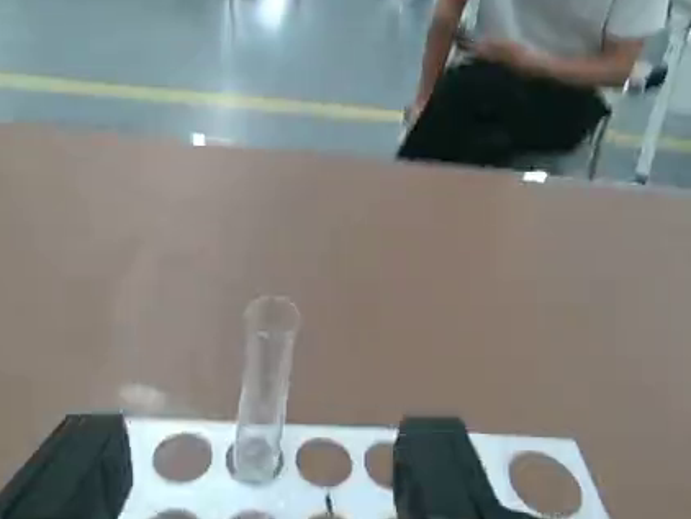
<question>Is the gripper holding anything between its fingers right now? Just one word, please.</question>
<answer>No</answer>
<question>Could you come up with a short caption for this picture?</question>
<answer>Clear tube standing in a white rack</answer>
<question>is the rack near (523, 480) behind the test tube near (264, 383) depth-wise
Format: JSON</question>
<answer>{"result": true}</answer>
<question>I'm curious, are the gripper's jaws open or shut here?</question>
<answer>The gripper is open, with its two dark fingers spread apart.</answer>
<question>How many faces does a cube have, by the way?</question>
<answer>Six faces</answer>
<question>Can you tell me which is farther away, the spot at pixel (587, 18) or the spot at pixel (284, 385)? Format: JSON</question>
<answer>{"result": "spot at pixel (587, 18)"}</answer>
